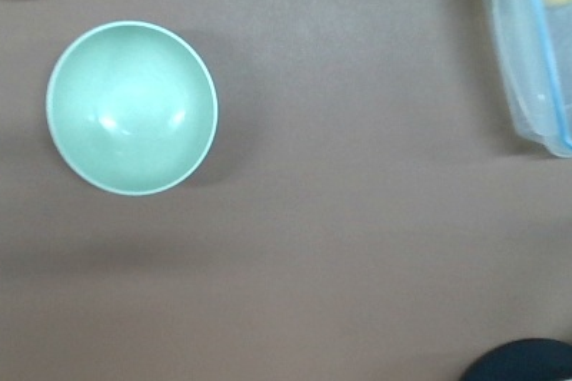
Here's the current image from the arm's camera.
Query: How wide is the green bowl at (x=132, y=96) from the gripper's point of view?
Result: Best guess: 138 mm.
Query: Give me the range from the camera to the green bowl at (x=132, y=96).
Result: It's roughly 481 mm from the lens.
